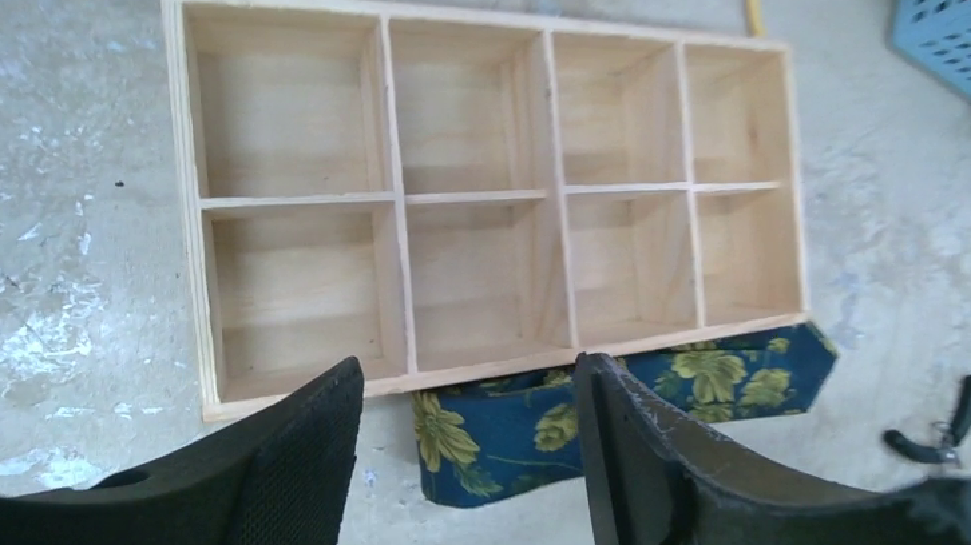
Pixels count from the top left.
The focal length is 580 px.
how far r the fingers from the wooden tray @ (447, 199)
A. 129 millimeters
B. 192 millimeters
A.
